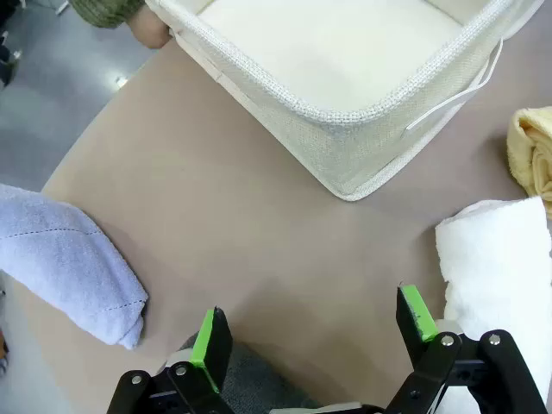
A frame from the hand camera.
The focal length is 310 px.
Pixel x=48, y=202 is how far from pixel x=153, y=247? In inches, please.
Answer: 4.6 in
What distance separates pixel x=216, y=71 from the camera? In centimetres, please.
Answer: 27.5 cm
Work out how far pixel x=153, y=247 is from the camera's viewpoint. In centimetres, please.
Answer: 28.1 cm
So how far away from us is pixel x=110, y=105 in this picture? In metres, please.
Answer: 0.317 m
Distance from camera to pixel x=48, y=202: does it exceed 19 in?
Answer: Nope
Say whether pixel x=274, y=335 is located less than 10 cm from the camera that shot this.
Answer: Nope
